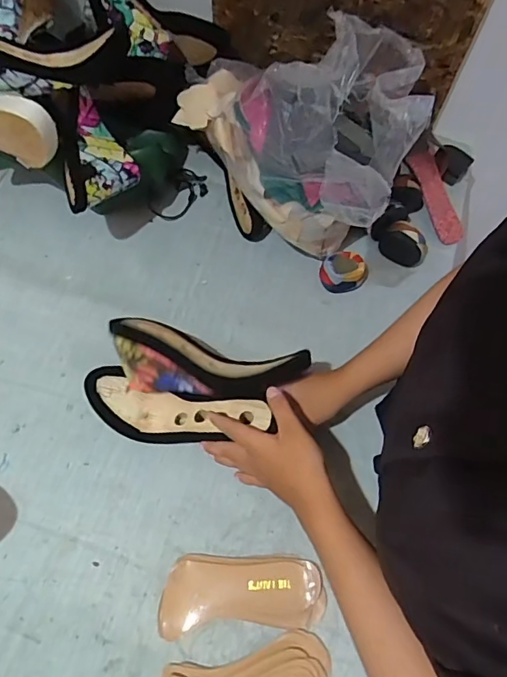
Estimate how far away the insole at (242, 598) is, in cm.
52.9
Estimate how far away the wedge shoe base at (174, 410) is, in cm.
56.4
